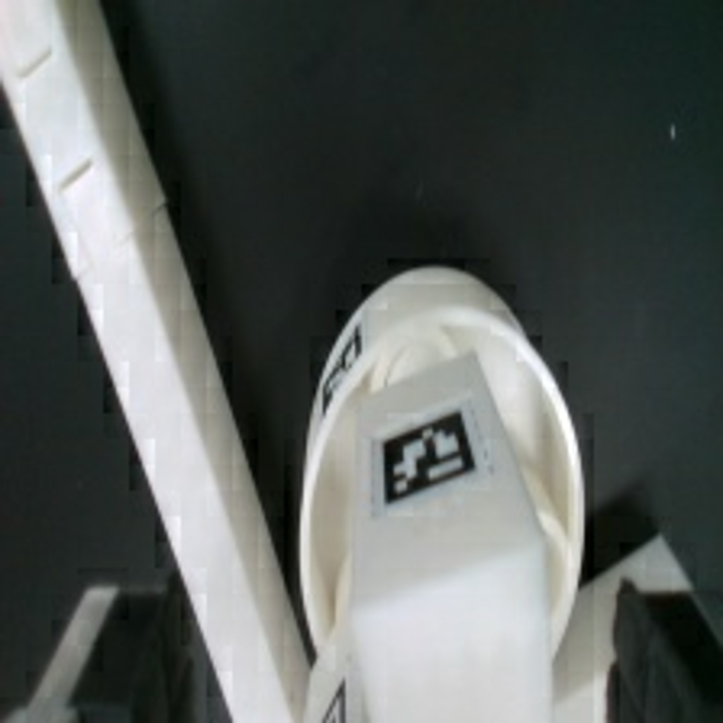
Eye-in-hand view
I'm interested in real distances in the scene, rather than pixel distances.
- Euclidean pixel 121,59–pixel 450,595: 15.5cm.
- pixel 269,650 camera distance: 18.7cm.
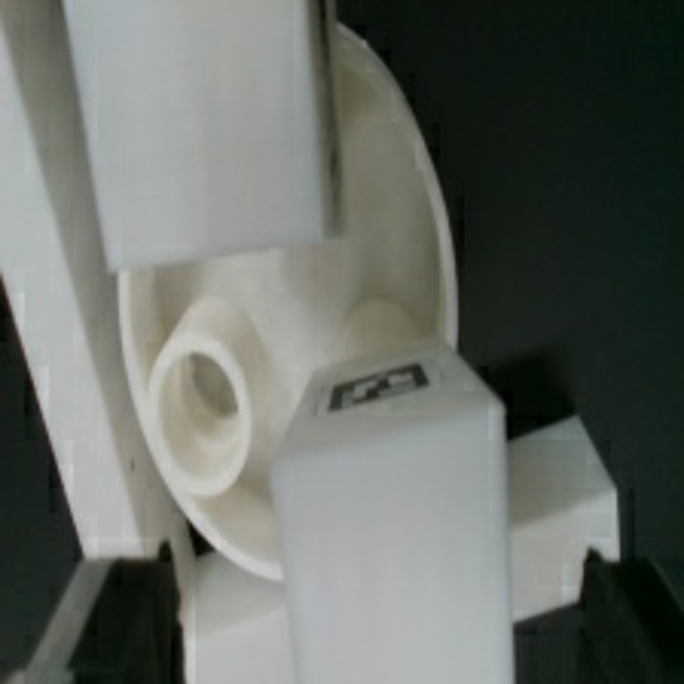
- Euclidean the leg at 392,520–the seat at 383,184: 9.4cm.
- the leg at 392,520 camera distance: 7.5cm.
